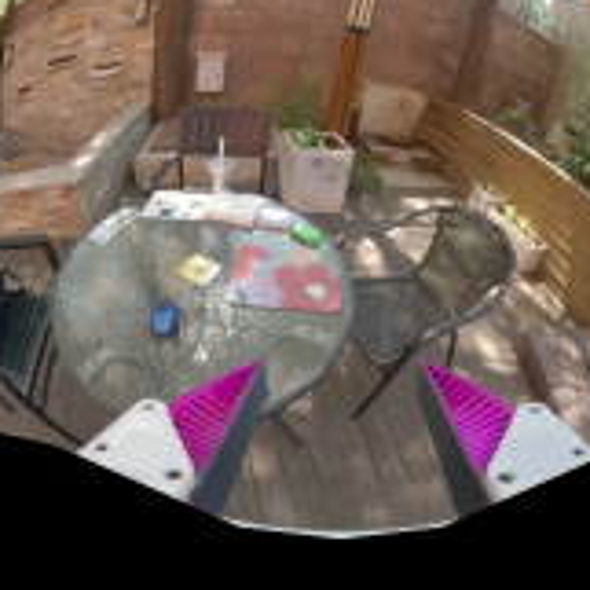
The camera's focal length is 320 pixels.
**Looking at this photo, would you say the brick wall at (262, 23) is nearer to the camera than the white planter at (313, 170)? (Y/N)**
N

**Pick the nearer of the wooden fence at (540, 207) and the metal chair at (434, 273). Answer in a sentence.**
Between the metal chair at (434, 273) and the wooden fence at (540, 207), the nearer to the camera turns out to be the metal chair.

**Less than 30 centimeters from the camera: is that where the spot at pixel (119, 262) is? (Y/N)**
N

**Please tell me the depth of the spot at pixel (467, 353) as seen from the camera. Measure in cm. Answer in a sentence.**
The spot at pixel (467, 353) appears at a camera distance of 156.2 centimeters.

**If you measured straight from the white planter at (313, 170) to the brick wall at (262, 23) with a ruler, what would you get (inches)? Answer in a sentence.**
The actual distance between the white planter at (313, 170) and the brick wall at (262, 23) is close to 83.0 inches.

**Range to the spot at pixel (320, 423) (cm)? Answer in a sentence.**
The distance from the camera to the spot at pixel (320, 423) is 126.3 centimeters.

